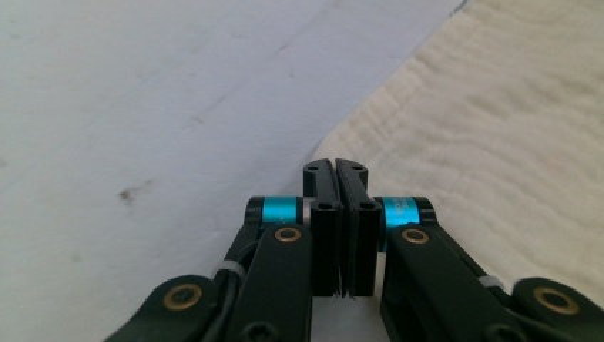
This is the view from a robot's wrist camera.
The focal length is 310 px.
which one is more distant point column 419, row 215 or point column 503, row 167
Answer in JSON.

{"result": "point column 503, row 167"}

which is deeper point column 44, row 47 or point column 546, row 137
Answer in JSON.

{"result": "point column 44, row 47"}

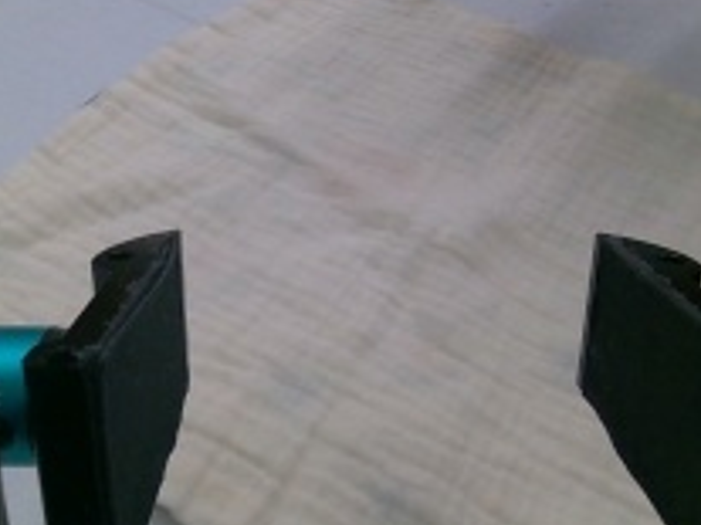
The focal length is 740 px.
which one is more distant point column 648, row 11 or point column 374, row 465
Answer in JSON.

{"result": "point column 648, row 11"}

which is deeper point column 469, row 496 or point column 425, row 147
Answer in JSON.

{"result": "point column 425, row 147"}

